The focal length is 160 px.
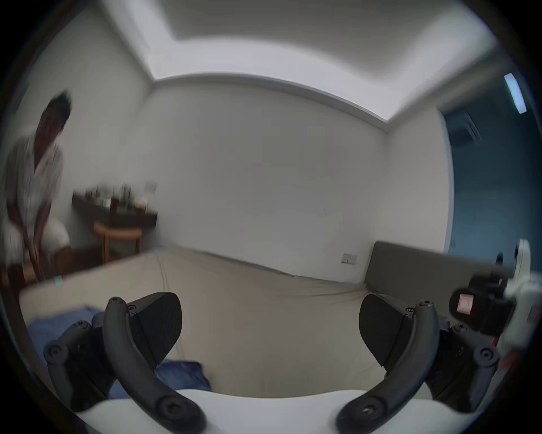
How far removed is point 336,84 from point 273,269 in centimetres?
219.5

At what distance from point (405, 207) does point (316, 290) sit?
1.152m

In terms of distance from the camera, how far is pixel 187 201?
142.9 centimetres

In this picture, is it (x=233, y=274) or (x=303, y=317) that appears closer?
(x=303, y=317)

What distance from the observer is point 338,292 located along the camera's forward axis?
1170 millimetres

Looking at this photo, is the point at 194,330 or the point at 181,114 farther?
the point at 181,114

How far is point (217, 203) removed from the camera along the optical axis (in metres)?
1.438

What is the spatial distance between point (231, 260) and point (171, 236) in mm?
677

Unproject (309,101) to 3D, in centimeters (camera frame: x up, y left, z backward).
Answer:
(131.1, -43.1, -148.1)

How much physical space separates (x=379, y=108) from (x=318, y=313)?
2.302 metres

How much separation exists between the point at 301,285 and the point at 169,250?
1.176 m

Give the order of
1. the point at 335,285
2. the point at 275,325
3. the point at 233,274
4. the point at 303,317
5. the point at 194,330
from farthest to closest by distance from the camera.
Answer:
the point at 335,285, the point at 233,274, the point at 303,317, the point at 275,325, the point at 194,330

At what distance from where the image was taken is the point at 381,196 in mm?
1497

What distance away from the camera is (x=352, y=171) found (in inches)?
58.59

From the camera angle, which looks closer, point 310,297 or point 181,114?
point 310,297

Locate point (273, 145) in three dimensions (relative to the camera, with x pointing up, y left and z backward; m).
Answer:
(0.705, -0.025, -1.461)

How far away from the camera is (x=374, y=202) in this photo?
1493 mm

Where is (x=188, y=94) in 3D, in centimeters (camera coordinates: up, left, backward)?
(152.8, 103.3, -142.8)

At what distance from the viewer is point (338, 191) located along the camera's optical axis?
1479 millimetres

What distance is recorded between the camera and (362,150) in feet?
4.913

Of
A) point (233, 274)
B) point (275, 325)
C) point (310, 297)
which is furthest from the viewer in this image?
point (233, 274)

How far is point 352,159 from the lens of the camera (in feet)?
4.889

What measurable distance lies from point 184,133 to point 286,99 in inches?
46.36
